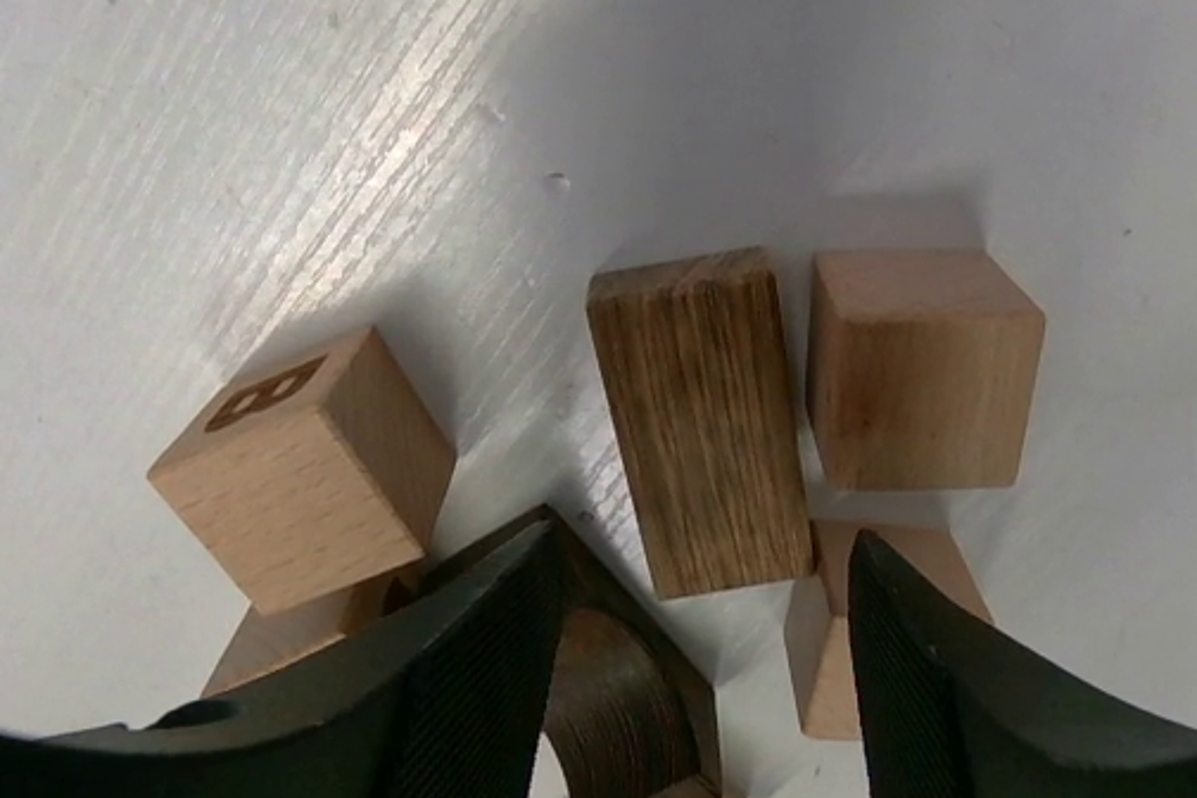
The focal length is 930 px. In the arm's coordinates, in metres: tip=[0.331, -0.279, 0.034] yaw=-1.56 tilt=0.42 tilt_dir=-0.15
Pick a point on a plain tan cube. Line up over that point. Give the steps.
Plain tan cube: pixel (309, 473)
Spot straight below the gripper: (698, 498)
Gap right in the image ≈ -0.058 m
Gap up in the image ≈ 0.016 m
Image right, in the arm's axes = (cos(yaw), sin(yaw)) = (cos(-1.56), sin(-1.56)) = (0.011, -1.000)
Image up, in the arm's axes = (-sin(yaw), cos(yaw)) = (1.000, 0.011)
Move = gap right × image right + gap up × image up = -0.058 × (0.011, -1.000) + 0.016 × (1.000, 0.011) = (0.015, 0.058) m
New position = tip + move = (0.331, -0.279) + (0.015, 0.058) = (0.346, -0.221) m
Distance to move = √(0.015² + 0.058²) = 0.060 m
Already lined up (within 0.02 m)? 0.060 ≥ 0.02, so no
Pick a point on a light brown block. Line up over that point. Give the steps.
Light brown block: pixel (922, 336)
Spot straight below the gripper: (698, 498)
Gap right in the image ≈ 0.032 m
Gap up in the image ≈ 0.035 m
Image right, in the arm's axes = (cos(yaw), sin(yaw)) = (cos(-1.56), sin(-1.56)) = (0.011, -1.000)
Image up, in the arm's axes = (-sin(yaw), cos(yaw)) = (1.000, 0.011)
Move = gap right × image right + gap up × image up = 0.032 × (0.011, -1.000) + 0.035 × (1.000, 0.011) = (0.035, -0.032) m
New position = tip + move = (0.331, -0.279) + (0.035, -0.032) = (0.366, -0.311) m
Distance to move = √(0.035² + (-0.032)²) = 0.047 m
Already lined up (within 0.02 m)? 0.047 ≥ 0.02, so no
